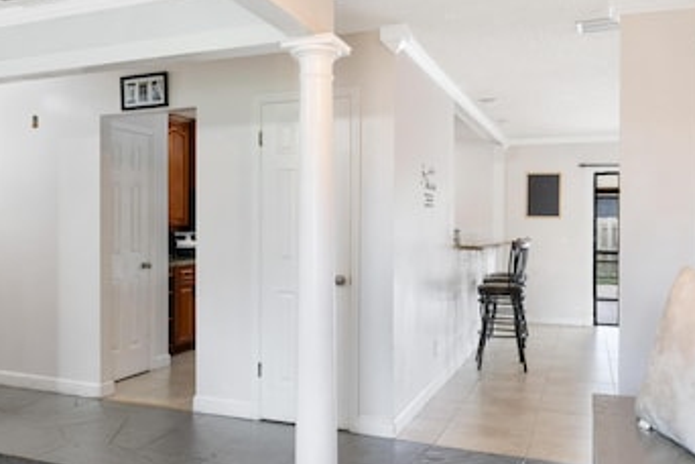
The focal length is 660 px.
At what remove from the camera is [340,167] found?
3.84m

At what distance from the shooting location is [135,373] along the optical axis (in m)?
4.97

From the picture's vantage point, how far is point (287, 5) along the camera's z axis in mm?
2410

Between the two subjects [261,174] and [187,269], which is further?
[187,269]

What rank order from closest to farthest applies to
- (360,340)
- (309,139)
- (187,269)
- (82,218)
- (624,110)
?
(309,139) → (624,110) → (360,340) → (82,218) → (187,269)

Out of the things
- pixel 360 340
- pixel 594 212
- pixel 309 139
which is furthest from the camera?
pixel 594 212

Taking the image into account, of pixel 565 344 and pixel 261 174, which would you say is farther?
pixel 565 344

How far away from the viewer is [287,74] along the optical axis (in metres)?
3.90

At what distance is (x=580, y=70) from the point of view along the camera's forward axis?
15.5ft

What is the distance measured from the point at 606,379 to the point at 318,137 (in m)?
3.82

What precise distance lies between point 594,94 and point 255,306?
11.2 feet

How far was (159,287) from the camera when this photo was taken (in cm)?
525

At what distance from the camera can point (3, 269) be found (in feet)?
15.5

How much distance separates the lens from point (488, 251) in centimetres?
734

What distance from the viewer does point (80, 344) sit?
4487mm

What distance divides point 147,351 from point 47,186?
57.5 inches

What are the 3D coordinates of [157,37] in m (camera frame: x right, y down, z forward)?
(-0.90, -0.92, 3.09)

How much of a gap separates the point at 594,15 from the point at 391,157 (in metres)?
1.26

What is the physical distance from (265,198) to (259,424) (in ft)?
4.38

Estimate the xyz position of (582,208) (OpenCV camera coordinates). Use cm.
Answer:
(286, -29, 830)

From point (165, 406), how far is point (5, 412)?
988mm

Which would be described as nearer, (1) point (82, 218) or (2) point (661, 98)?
(2) point (661, 98)

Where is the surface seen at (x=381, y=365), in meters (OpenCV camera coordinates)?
(0.18, 0.76, 3.78)
